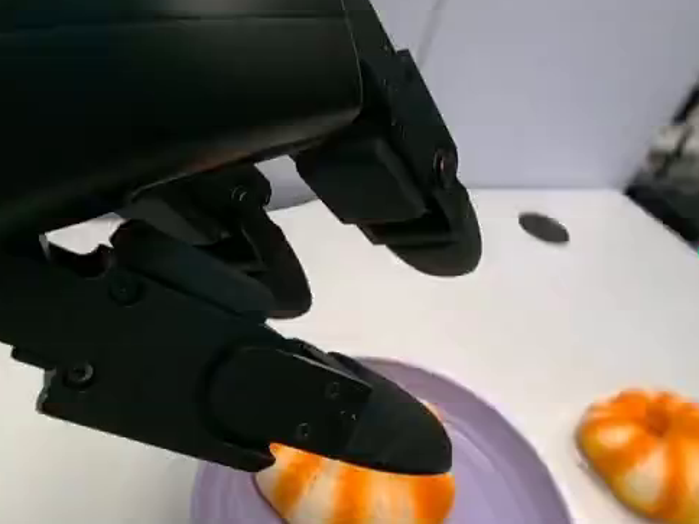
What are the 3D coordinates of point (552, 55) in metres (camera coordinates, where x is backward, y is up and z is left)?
(-0.494, 0.183, -0.178)

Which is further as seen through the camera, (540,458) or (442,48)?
(442,48)

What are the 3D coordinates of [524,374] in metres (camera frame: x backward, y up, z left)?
(-0.402, -0.081, -0.125)

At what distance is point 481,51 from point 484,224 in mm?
161

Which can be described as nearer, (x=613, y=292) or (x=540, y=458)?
(x=540, y=458)

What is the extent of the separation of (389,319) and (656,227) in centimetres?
37.0

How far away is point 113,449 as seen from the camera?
30.4 cm

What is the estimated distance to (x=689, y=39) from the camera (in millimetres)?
534

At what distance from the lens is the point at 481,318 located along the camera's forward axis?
44.1cm

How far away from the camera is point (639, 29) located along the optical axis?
0.505 metres

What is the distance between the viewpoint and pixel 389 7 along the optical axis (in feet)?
1.364

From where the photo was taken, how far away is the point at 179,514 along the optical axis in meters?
0.284

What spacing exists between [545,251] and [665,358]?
0.140 metres

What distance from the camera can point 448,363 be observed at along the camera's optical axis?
39.7 cm

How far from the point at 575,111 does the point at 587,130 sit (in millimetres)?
34

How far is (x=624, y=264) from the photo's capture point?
1.766 ft

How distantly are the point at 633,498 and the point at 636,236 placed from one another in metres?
0.344

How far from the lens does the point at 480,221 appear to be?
54.8 cm

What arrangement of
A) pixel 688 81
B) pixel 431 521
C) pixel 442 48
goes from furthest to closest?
pixel 688 81 → pixel 442 48 → pixel 431 521

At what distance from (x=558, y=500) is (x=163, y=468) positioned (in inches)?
8.30

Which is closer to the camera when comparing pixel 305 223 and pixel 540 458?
pixel 540 458

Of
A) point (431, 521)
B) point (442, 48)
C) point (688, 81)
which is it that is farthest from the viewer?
point (688, 81)

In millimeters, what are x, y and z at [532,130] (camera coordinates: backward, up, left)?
(-548, 128, -178)
